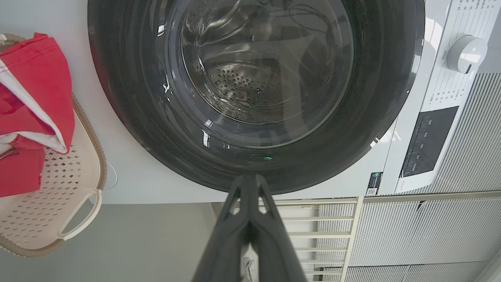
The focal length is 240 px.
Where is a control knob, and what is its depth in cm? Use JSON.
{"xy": [467, 53], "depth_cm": 33.7}
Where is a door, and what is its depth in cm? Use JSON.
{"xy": [137, 91], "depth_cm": 39.5}
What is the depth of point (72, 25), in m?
0.382
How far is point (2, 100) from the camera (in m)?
0.297
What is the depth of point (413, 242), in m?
1.916
